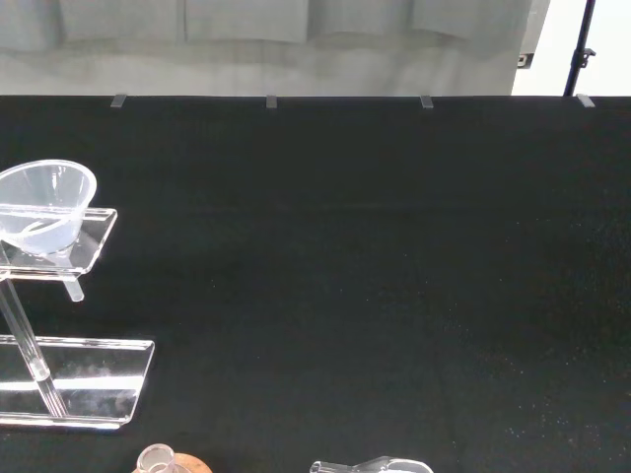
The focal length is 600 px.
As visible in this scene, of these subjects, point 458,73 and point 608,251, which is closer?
point 608,251

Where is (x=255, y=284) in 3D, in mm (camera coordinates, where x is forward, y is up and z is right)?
(698, -54, -72)

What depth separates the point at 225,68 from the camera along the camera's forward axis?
48.37 inches

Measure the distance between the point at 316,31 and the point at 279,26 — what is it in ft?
0.246

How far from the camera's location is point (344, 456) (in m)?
0.536

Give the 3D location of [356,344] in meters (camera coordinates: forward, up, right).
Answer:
(0.633, -0.113, 0.040)

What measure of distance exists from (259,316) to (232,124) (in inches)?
16.61

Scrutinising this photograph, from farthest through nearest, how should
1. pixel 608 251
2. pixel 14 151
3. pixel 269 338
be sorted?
pixel 14 151, pixel 608 251, pixel 269 338

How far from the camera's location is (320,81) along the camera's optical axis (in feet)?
4.165

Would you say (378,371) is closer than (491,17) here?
Yes

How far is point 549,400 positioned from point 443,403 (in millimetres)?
104

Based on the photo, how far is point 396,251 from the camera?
74.8 cm

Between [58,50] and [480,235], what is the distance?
0.896 meters

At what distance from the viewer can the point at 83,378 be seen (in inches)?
23.20

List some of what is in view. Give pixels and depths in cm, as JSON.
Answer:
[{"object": "funnel", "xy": [40, 206], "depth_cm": 47.7}]

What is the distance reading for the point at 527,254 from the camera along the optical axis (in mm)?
749

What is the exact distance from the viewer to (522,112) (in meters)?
1.026

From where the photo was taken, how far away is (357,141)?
0.944 m
